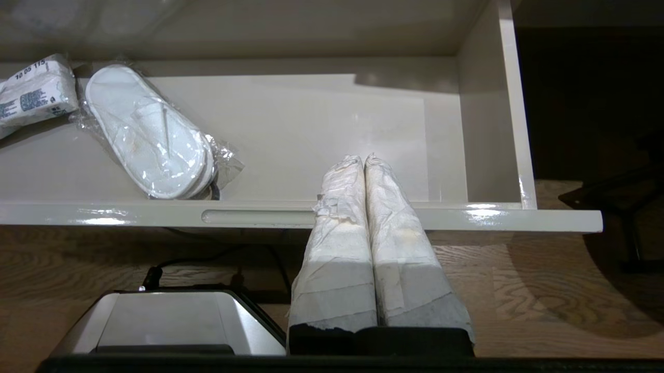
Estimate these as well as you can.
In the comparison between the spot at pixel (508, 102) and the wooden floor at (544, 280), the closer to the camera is the spot at pixel (508, 102).
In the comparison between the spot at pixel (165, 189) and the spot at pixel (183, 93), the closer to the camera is the spot at pixel (165, 189).
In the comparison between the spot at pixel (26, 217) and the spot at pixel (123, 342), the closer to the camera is the spot at pixel (26, 217).
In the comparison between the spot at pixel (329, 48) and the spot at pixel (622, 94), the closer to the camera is the spot at pixel (329, 48).
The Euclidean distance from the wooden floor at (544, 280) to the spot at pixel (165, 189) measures 35 in.
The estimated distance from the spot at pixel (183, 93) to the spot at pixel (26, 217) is 13 in.
